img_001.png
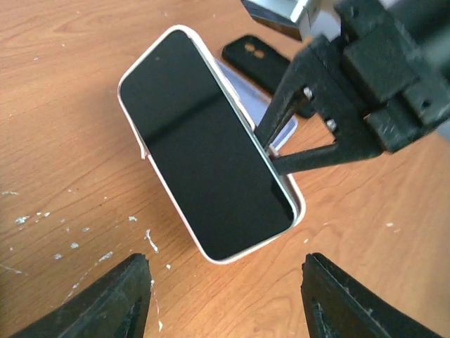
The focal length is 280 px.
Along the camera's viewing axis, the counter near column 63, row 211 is 21 centimetres out.
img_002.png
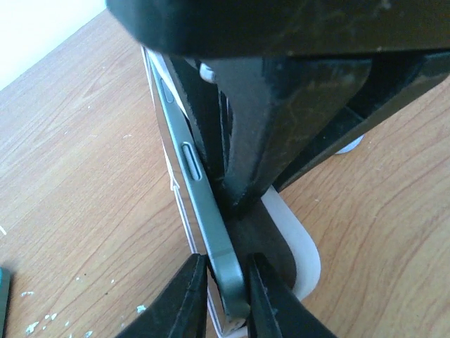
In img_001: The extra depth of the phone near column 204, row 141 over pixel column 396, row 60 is 7 centimetres.
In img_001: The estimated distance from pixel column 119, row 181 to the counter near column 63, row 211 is 5 centimetres.
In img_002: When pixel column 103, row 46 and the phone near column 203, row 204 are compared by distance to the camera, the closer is the phone near column 203, row 204.
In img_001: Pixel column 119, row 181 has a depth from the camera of 24 centimetres.
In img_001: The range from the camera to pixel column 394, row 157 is 36 centimetres.
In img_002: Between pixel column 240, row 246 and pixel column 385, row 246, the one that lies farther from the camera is pixel column 385, row 246.
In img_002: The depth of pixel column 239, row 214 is 9 centimetres.
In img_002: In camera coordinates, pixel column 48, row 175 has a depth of 25 centimetres.
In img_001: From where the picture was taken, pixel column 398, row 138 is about 11 centimetres away.
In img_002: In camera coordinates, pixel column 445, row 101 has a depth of 16 centimetres.
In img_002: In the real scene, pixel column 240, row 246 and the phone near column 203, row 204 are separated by 2 centimetres, point to point.
